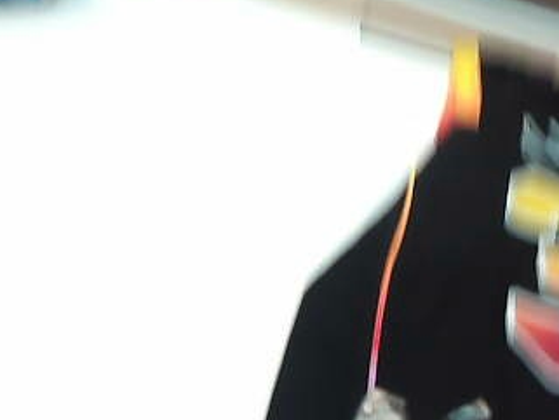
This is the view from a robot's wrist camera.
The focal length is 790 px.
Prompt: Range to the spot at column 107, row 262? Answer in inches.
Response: Somewhere near 16.2 in.

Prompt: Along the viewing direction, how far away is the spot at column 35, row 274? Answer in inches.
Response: About 15.6 in from the camera.

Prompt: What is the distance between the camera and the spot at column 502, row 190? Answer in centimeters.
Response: The spot at column 502, row 190 sits about 52.2 cm away.

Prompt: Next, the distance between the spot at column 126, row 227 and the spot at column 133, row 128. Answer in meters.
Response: 0.093 m

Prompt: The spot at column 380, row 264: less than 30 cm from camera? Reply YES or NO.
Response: NO

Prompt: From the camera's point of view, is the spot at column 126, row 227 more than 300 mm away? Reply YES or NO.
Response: YES

